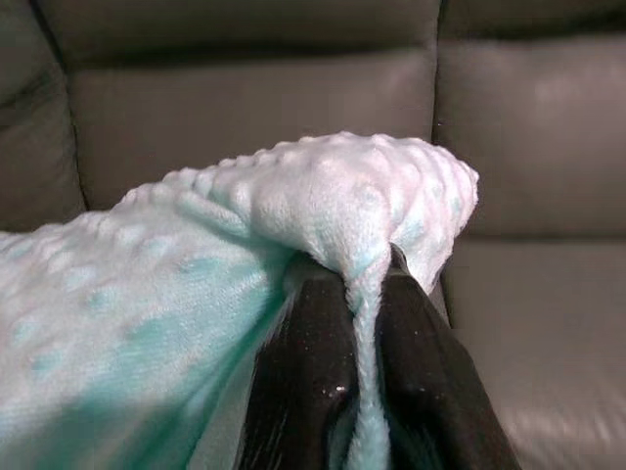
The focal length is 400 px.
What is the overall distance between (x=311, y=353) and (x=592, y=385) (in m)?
0.509

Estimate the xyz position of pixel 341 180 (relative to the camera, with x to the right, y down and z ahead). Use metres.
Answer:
(0.006, -0.011, 0.092)

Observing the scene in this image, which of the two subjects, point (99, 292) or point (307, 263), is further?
point (99, 292)

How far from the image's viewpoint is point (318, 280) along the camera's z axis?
0.073 m

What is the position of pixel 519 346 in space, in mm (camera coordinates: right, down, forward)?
(246, 139, 474)

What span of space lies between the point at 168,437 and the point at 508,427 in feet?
1.432

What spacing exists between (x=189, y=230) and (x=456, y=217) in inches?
3.57

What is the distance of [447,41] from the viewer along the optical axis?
529 millimetres

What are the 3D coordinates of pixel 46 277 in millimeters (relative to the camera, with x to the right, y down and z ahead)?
(-87, 15, 127)

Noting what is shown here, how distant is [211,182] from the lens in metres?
0.132

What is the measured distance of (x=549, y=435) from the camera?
41.0 cm

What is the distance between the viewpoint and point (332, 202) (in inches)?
3.35

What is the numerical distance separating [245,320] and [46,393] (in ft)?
0.152

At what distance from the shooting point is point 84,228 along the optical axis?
6.16 inches

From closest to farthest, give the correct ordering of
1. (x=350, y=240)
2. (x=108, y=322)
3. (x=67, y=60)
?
(x=350, y=240), (x=108, y=322), (x=67, y=60)

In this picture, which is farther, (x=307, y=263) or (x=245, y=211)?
(x=245, y=211)

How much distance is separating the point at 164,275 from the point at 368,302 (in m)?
0.062

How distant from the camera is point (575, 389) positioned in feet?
1.427

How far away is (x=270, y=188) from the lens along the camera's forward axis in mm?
104

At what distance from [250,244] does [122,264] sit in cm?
4.4

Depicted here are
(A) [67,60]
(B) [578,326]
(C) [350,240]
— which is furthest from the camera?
(A) [67,60]

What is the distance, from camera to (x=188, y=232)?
119mm

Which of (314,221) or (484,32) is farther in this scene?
(484,32)
